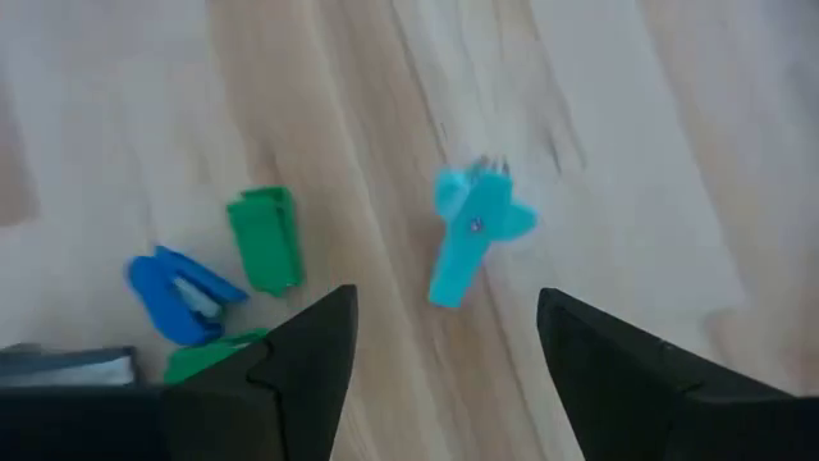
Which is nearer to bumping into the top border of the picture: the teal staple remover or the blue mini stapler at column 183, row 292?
The teal staple remover
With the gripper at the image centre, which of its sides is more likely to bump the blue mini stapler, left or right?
Left
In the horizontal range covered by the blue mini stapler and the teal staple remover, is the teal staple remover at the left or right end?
Right
